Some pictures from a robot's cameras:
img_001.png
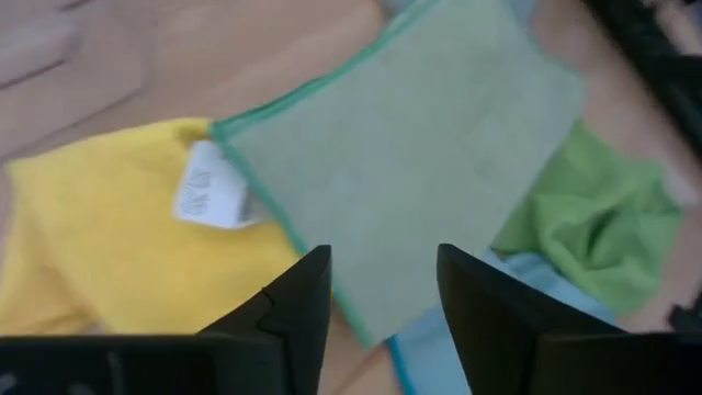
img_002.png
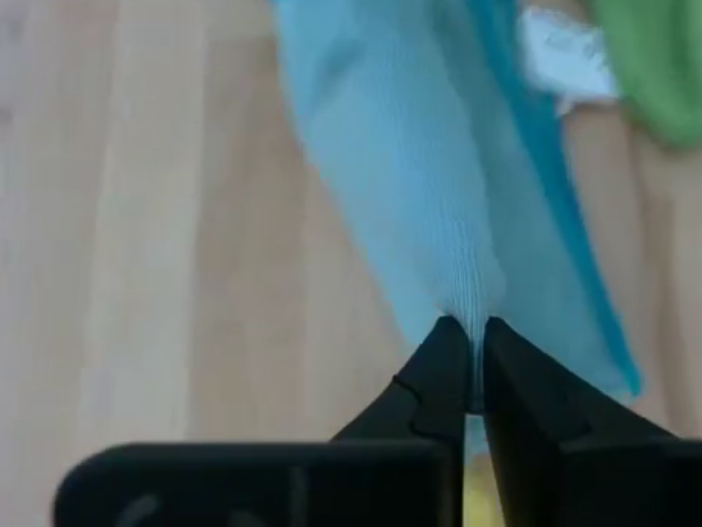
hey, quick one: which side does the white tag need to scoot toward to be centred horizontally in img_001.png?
Right
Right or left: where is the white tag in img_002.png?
Right
